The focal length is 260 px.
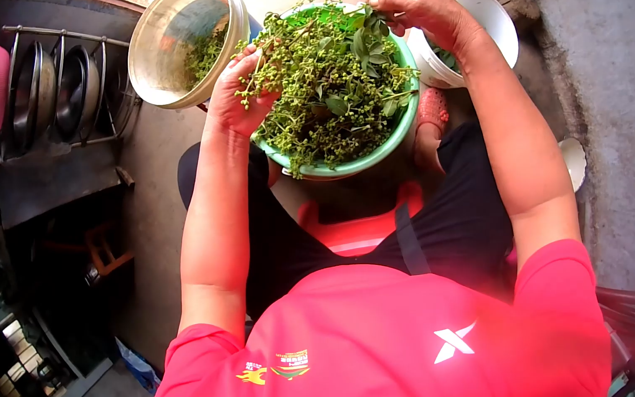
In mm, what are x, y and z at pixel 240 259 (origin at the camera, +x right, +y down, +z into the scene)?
(-100, 79, 314)

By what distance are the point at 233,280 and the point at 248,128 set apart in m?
0.193

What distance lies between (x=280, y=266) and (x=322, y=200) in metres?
0.393

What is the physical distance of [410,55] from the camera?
0.389 meters

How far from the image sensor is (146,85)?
0.465 metres

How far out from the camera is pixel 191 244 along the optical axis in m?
0.296

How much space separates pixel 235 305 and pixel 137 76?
0.554 metres

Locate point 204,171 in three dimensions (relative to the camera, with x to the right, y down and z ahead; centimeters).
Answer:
(-13.8, -3.2, 29.2)

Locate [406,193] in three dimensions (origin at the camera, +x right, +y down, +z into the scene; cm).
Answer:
(25.6, -1.4, 70.8)

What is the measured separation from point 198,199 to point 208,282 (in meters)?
0.105

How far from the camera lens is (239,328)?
27.0cm

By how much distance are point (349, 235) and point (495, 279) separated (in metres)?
0.322

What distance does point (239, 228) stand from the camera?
1.012 feet

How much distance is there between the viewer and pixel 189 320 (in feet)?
0.809

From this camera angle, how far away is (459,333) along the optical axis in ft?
0.583

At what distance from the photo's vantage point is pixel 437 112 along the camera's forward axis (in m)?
0.635

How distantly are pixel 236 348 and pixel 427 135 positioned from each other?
632 millimetres

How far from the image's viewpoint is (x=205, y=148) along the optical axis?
0.291 meters
